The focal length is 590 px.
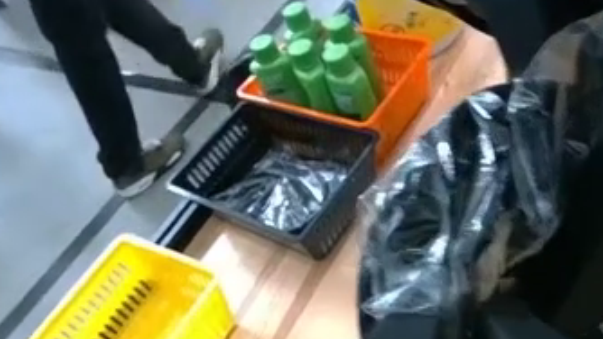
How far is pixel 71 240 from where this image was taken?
202.5cm

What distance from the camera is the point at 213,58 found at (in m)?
2.457

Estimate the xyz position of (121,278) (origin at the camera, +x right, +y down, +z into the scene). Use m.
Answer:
(-0.137, 0.086, 0.479)

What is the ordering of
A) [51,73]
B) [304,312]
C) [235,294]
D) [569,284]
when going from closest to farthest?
[569,284], [304,312], [235,294], [51,73]

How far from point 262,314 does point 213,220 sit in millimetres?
120

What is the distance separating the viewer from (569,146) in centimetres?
10.5

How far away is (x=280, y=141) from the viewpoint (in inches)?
21.68

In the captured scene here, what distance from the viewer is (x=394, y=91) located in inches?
18.93

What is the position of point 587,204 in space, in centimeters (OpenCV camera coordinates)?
(5.6, 0.7, 10.7)

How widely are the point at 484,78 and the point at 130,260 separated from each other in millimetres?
346

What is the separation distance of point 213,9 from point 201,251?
2471 millimetres

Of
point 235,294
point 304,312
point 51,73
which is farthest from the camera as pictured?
point 51,73

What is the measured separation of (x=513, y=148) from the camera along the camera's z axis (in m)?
0.100

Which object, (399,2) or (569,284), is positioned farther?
(399,2)

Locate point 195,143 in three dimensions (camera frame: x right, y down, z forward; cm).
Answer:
(-35.5, -8.6, 213.4)

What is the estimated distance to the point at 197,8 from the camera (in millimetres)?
2918

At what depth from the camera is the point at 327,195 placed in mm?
481

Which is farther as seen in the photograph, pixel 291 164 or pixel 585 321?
pixel 291 164

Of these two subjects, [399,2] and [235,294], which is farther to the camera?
[399,2]

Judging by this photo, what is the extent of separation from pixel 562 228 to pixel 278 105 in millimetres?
419

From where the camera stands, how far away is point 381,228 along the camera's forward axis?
0.343ft

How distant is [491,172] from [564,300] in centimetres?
3.5
